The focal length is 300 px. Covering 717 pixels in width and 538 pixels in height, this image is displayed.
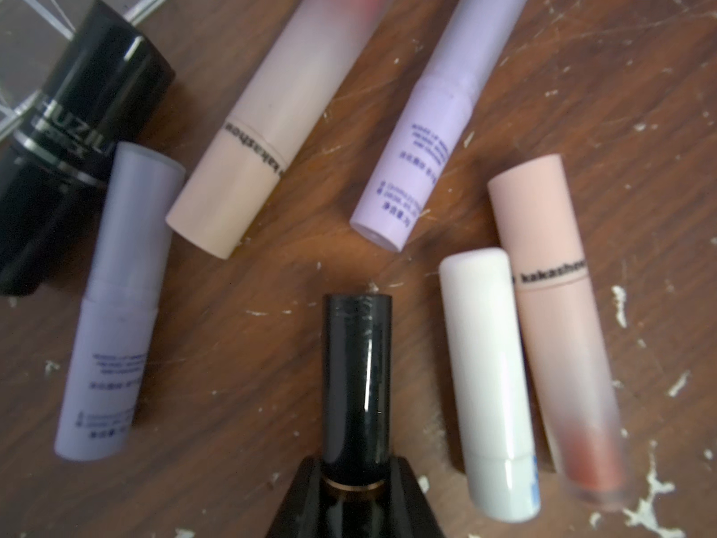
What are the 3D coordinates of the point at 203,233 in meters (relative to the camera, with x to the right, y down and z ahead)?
(-0.042, -0.008, 0.081)

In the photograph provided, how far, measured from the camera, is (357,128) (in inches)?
3.87

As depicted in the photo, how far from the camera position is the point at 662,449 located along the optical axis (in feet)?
0.323

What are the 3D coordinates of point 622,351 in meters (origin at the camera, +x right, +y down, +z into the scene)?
(0.086, 0.025, 0.099)

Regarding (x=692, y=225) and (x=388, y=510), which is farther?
(x=692, y=225)

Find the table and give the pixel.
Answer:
(687,140)

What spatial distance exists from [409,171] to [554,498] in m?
0.109

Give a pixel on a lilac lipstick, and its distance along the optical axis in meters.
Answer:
(116, 303), 0.080 meters

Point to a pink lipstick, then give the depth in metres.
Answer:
(557, 326), 0.084 metres

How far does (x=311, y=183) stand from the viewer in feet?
0.319

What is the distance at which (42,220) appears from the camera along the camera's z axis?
8.4cm

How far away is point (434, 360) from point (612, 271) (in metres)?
0.064

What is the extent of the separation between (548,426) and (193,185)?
121 millimetres

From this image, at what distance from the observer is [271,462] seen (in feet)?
0.307

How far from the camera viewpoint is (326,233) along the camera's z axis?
0.097m

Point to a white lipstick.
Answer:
(490,386)

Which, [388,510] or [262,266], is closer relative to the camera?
[388,510]

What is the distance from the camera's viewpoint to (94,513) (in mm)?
91

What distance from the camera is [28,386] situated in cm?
9.3

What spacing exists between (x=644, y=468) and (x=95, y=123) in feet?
0.639

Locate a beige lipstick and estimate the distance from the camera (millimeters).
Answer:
(255, 140), 81 millimeters

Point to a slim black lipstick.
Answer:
(358, 373)
